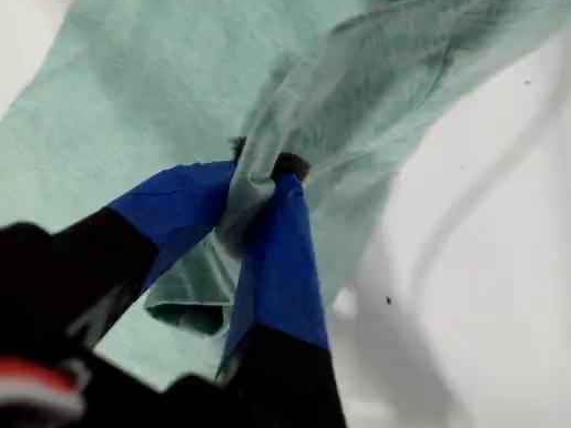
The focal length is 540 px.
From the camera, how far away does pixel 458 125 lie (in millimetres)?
223

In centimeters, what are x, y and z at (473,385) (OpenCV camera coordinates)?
(8.3, 7.5, 24.6)

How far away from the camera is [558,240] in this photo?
221 mm

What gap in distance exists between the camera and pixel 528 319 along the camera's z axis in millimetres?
231

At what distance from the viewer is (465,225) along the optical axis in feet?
0.76

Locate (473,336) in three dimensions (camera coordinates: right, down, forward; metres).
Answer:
(0.081, 0.053, 0.240)

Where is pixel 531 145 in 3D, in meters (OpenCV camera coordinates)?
(0.096, -0.027, 0.218)

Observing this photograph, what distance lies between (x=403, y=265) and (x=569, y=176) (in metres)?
0.07

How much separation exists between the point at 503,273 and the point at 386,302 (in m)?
0.05

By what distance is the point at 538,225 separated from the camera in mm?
223

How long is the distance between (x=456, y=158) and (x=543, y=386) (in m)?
0.10

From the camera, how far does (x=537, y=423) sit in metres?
0.24

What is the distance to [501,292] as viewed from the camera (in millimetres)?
232

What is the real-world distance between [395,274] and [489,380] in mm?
60

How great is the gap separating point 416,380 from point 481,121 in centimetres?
12.0

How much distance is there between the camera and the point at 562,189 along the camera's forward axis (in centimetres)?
21.8

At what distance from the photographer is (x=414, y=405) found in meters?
0.26
